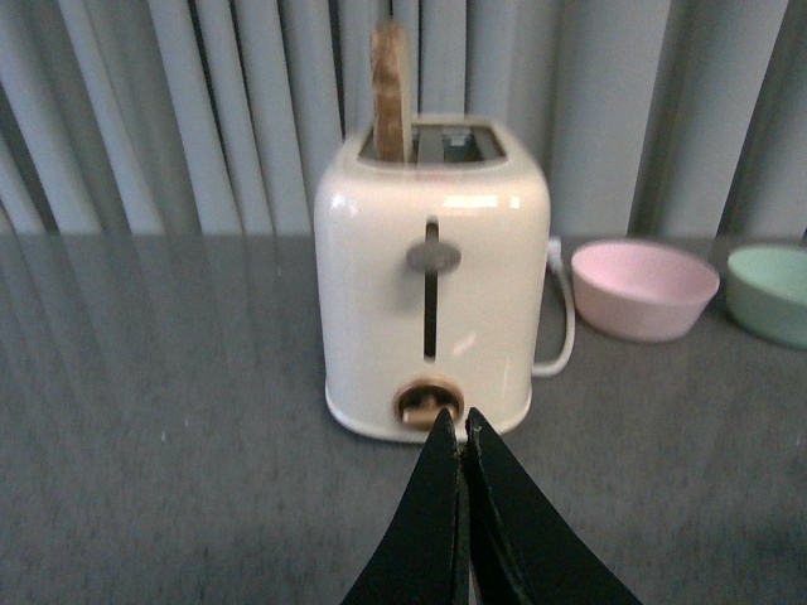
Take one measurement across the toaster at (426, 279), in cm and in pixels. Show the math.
Real size ~ 11.6 cm
Edge pixels: (318, 279), (542, 279)
Apparent size = 542 - 318 = 224 px
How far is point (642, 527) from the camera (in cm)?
25.7
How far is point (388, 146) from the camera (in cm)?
29.5
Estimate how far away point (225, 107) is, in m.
0.550
